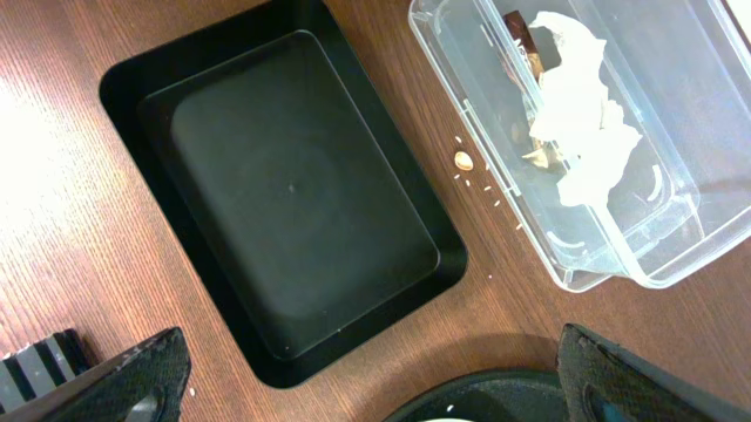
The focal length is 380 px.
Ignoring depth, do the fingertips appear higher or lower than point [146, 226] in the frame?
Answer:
Lower.
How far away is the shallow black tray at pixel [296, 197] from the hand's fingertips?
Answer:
0.248 m.
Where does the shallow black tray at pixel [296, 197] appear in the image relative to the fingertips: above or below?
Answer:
Above.
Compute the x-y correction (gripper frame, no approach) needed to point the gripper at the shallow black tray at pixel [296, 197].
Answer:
Left: 0.069 m; down: 0.062 m.
